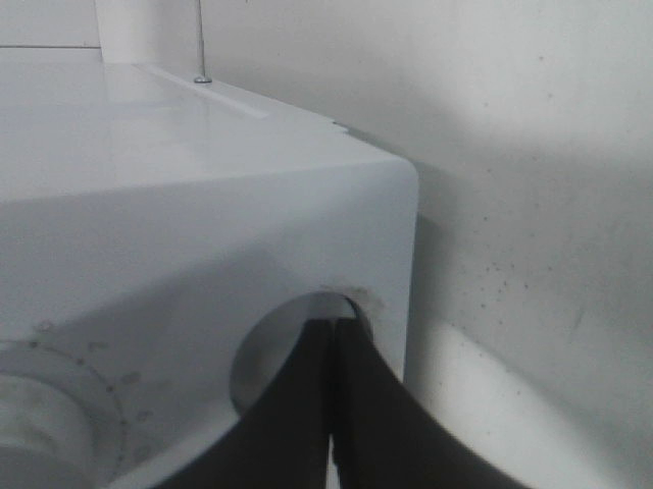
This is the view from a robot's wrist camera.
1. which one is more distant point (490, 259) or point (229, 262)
Point (490, 259)
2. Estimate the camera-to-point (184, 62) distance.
14.8 in
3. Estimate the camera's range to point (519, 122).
4.3 in
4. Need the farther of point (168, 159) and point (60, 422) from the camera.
Point (168, 159)
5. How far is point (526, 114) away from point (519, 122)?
0.1 in
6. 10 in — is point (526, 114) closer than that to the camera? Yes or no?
Yes
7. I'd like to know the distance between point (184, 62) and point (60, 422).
13.2 in
